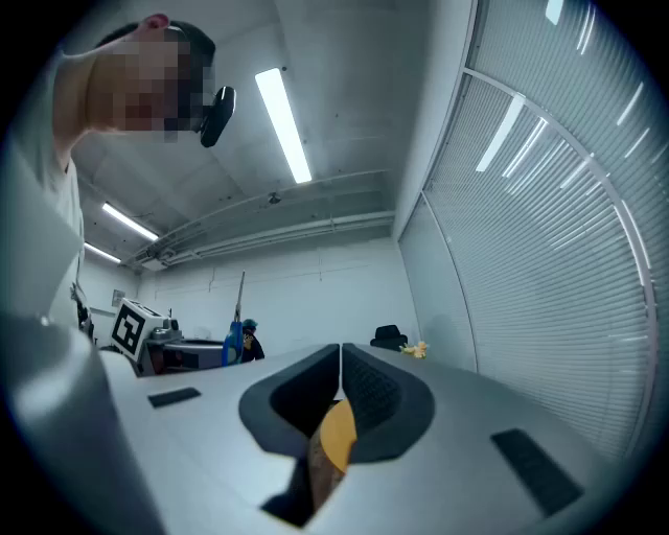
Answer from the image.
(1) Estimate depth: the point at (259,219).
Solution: 296 centimeters
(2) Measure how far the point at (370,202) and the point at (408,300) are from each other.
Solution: 188 centimeters
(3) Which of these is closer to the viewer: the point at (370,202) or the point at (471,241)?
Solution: The point at (471,241)
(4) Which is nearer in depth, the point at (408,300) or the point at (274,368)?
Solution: The point at (274,368)
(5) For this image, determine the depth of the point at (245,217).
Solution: 300 centimeters
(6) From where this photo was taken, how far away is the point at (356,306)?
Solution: 241 centimeters
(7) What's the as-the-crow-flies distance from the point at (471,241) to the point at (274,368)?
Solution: 127 centimeters
